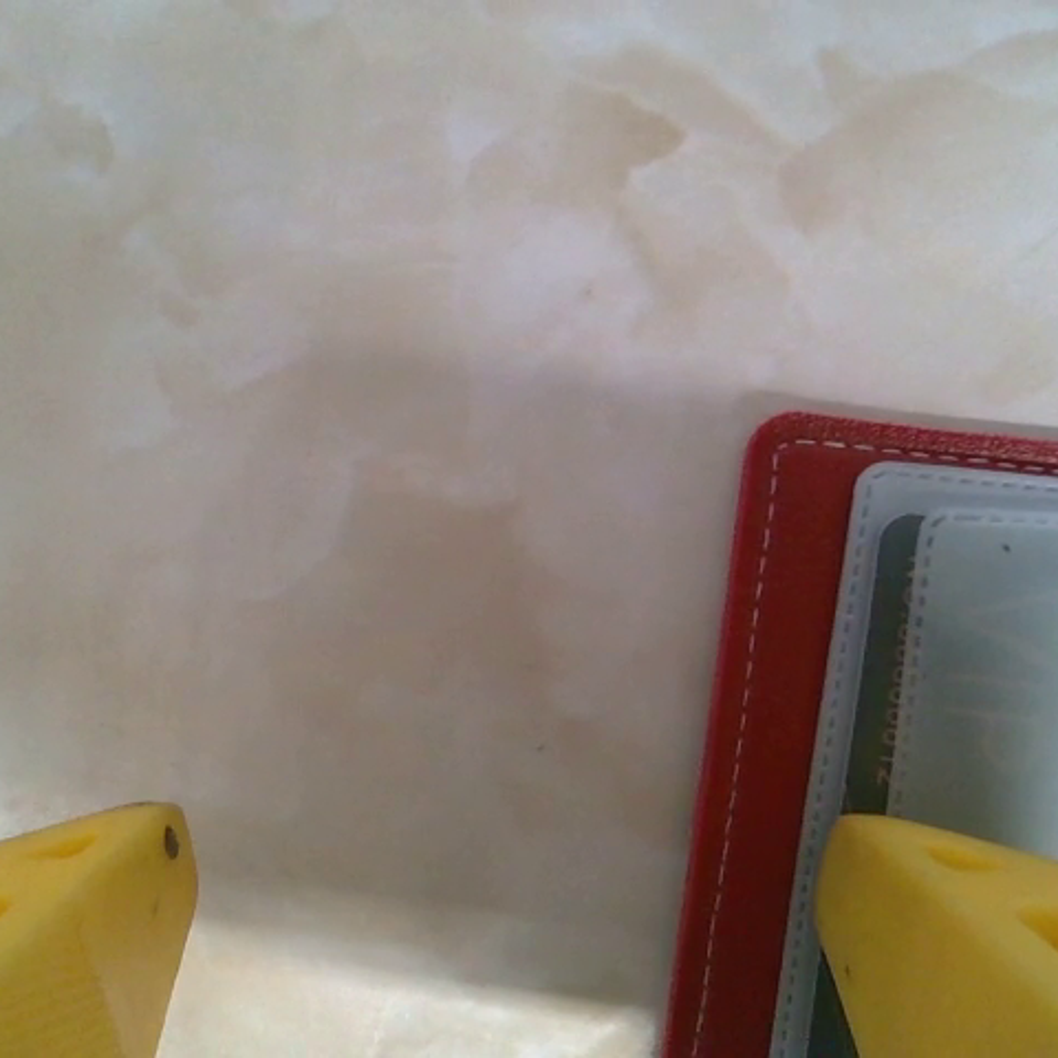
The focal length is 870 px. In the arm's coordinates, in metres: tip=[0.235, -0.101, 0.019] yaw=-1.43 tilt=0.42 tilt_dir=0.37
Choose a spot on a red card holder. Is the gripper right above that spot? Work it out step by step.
Red card holder: at (805, 463)
Where the gripper would land: (519, 814)
Offset right in the picture ~ 0.032 m
Offset up in the picture ~ 0.042 m
Picture right, in the arm's axes = (cos(yaw), sin(yaw)) = (cos(-1.43), sin(-1.43)) = (0.140, -0.990)
Picture up, in the arm's axes = (-sin(yaw), cos(yaw)) = (0.990, 0.140)
Move = offset right * picture right + offset up * picture up = 0.032 * (0.140, -0.990) + 0.042 * (0.990, 0.140) = (0.046, -0.026) m
Goal = tip + move = (0.235, -0.101) + (0.046, -0.026) = (0.281, -0.127) m
Distance to move = sqrt(0.046**2 + (-0.026)**2) = 0.053 m
Lined up (within 0.02 m)? 0.053 >= 0.02, so no
